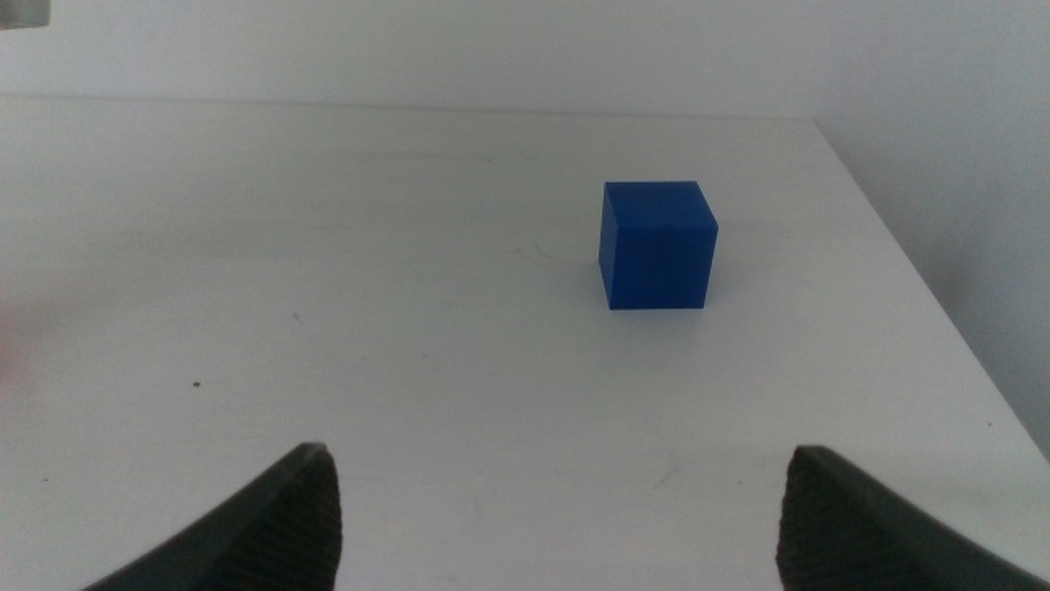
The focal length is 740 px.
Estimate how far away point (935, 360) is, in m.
0.367
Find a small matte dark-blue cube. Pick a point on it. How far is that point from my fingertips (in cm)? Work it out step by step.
Where the fingertips would meet: pixel (559, 499), depth: about 11.9 cm
Small matte dark-blue cube: pixel (658, 219), depth: about 37.6 cm
Forward = object depth - fingertip depth = 37.6 - 11.9 = 25.7 cm
Right of the fingertips: about 6.6 cm
Down from the fingertips: about -7.3 cm
Distance = sqrt(forward^2 + right^2 + down^2) = sqrt(25.7^2 + 6.6^2 + (-7.3)^2) = 27.5 cm
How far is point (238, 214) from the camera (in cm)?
47.7
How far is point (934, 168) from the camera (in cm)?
62.8
